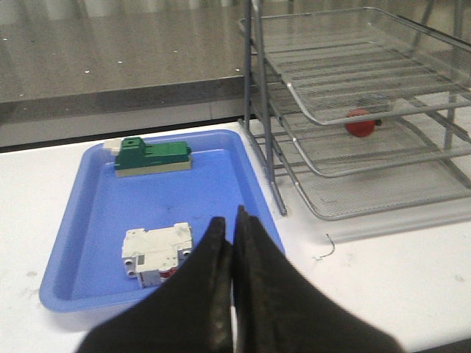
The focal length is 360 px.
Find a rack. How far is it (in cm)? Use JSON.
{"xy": [327, 71], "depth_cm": 51.1}
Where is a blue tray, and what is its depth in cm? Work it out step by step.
Position in the image: (85, 277)
Opposite edges: (54, 245), (254, 175)
Size in the image = √((254 - 54)² + (245 - 175)²) = 212 px
Actual size ≈ 26.8 cm
Depth = focal length × actual size / size in the image = 360 × 26.8 / 212 = 45.5 cm
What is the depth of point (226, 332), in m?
0.065
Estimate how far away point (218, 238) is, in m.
0.103
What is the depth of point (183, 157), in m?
0.577
